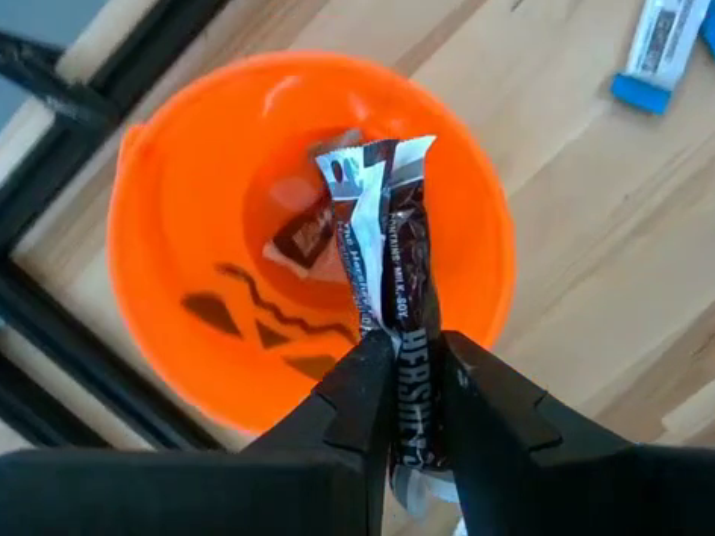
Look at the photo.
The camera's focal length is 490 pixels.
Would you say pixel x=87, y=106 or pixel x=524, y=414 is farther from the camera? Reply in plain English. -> The farther one is pixel x=87, y=106.
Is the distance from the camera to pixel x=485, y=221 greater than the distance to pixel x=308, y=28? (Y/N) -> N.
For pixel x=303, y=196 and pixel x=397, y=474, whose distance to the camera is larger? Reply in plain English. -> Pixel x=303, y=196 is more distant.
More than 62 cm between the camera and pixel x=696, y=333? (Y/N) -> N.
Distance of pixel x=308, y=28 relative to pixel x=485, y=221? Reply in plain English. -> approx 16.0 cm
